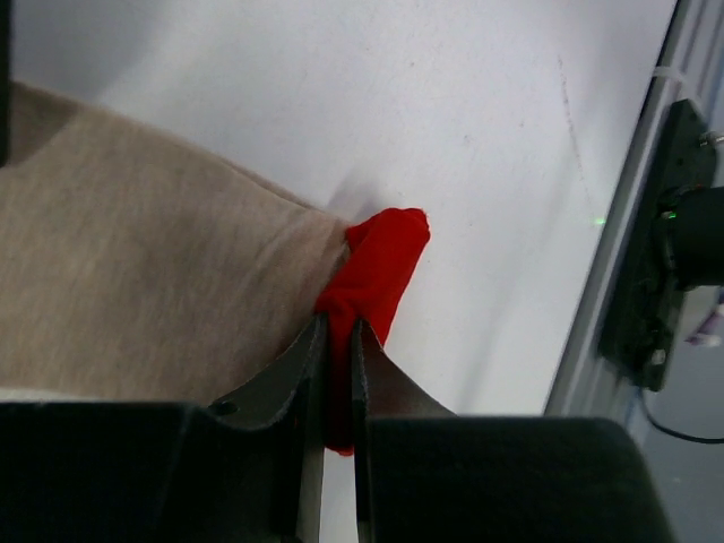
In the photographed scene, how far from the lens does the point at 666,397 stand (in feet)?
1.019

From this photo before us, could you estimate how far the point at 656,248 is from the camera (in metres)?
0.278

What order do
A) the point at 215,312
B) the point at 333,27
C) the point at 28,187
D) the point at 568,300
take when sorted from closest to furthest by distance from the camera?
the point at 28,187
the point at 215,312
the point at 333,27
the point at 568,300

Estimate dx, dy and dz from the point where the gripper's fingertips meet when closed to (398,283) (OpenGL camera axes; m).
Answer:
(0.019, 0.015, -0.004)

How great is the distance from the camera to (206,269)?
0.144 m

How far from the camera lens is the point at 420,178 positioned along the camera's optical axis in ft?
0.633

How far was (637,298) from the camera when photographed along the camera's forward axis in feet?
0.891

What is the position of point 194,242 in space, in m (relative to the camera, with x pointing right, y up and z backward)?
(-0.053, 0.010, -0.142)

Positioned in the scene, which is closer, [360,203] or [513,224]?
[360,203]

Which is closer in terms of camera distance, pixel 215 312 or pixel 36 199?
pixel 36 199

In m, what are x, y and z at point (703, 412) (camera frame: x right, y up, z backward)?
(0.269, -0.108, -0.344)

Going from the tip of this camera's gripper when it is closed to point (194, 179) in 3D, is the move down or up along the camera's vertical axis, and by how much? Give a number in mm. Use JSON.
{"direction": "up", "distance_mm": 48}

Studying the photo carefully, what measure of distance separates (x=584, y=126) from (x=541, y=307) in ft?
0.376

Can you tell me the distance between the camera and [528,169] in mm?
233

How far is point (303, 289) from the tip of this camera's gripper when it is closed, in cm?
2.3

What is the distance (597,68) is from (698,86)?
13.8 centimetres

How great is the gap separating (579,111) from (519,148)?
2.49 inches

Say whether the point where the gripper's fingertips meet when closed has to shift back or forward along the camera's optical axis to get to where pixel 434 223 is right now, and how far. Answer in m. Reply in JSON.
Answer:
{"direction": "forward", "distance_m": 0.048}

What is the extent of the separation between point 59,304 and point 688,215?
1.071ft

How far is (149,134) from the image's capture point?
0.135 metres

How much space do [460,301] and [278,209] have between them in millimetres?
97

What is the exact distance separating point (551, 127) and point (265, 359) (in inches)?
7.85

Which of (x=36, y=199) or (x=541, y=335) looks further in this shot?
(x=541, y=335)

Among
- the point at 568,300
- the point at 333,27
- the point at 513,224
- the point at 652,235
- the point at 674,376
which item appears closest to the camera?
the point at 333,27

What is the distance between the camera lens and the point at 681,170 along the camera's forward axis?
303mm

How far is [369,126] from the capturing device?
0.585 ft

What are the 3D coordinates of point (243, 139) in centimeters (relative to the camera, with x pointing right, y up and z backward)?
(-4.0, 4.6, -15.1)
